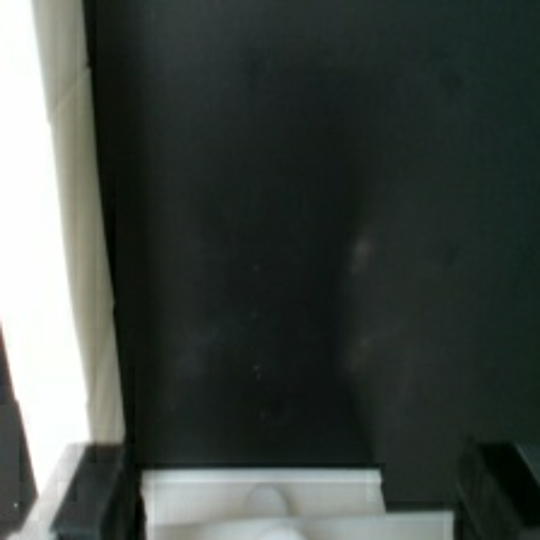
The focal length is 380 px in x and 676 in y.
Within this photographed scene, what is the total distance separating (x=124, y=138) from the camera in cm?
12.7

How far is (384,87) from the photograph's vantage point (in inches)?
5.02

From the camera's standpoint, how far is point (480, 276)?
15.3cm

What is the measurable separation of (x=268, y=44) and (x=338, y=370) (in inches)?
3.24

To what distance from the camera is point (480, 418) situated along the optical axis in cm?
17.7

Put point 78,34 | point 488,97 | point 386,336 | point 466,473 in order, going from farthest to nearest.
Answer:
point 386,336 → point 488,97 → point 78,34 → point 466,473

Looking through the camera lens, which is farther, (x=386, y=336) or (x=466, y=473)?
(x=386, y=336)

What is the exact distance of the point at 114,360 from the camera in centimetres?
14.8

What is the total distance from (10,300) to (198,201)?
5.8 cm

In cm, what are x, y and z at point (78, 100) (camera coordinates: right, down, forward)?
(-5.7, -2.7, 11.1)

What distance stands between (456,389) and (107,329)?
0.482ft

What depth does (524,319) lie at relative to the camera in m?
0.161

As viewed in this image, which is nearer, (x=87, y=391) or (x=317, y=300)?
(x=87, y=391)

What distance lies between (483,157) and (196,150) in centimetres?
10.2

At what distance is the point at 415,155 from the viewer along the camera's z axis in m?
0.136

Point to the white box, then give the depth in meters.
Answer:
(266, 502), 0.168 meters

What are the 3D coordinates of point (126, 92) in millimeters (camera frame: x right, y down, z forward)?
(-47, -31, 122)

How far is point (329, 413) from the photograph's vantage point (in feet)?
0.556
